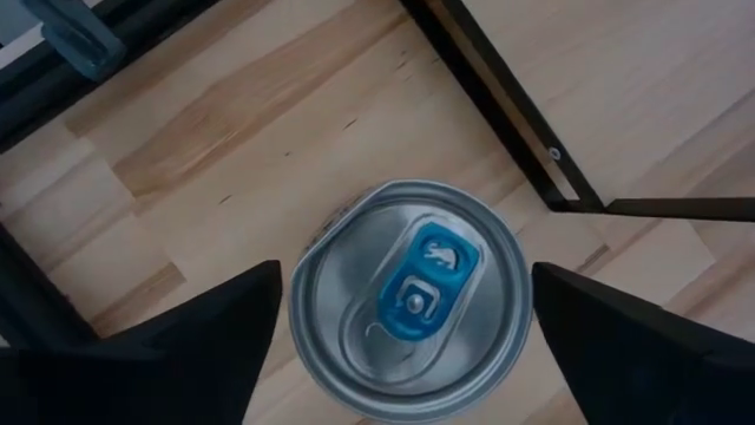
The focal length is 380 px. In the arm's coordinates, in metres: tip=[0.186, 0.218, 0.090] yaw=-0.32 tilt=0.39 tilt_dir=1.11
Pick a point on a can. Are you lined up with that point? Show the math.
Can: pixel (409, 312)
Where the gripper would land: (415, 282)
Gap right in the image: about -0.006 m
Gap up in the image: about -0.002 m
Image right, in the arm's axes = (cos(yaw), sin(yaw)) = (cos(-0.32), sin(-0.32)) = (0.949, -0.315)
Image up, in the arm's axes = (-sin(yaw), cos(yaw)) = (0.315, 0.949)
Move = gap right * image right + gap up * image up = -0.006 * (0.949, -0.315) + (-0.002) * (0.315, 0.949) = (-0.006, 0.000) m
New position = tip + move = (0.186, 0.218) + (-0.006, 0.000) = (0.180, 0.218) m
Length of the move = sqrt((-0.006)^2 + 0.000^2) = 0.006 m
Lined up (within 0.02 m)? 0.006 < 0.02, so yes
